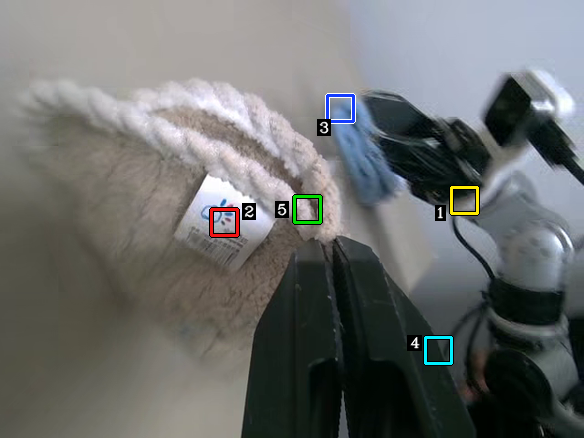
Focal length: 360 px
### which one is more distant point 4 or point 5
Point 5

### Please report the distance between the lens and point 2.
119 millimeters

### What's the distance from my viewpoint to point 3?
470 millimeters

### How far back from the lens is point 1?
285 millimeters

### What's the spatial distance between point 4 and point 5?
50 millimeters

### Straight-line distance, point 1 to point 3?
238 millimeters

